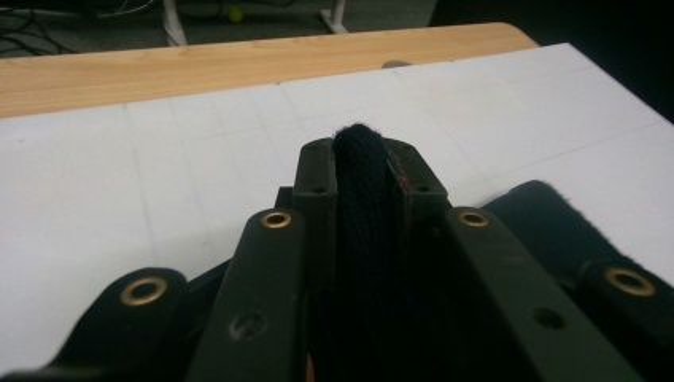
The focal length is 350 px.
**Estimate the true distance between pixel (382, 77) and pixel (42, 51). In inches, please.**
57.9 in

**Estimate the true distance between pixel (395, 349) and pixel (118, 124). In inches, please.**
9.8 in

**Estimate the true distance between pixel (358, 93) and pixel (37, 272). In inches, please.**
10.2 in

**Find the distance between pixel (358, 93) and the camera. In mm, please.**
317 mm

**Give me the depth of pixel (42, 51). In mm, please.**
1230 mm

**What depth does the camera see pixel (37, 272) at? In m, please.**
0.177 m

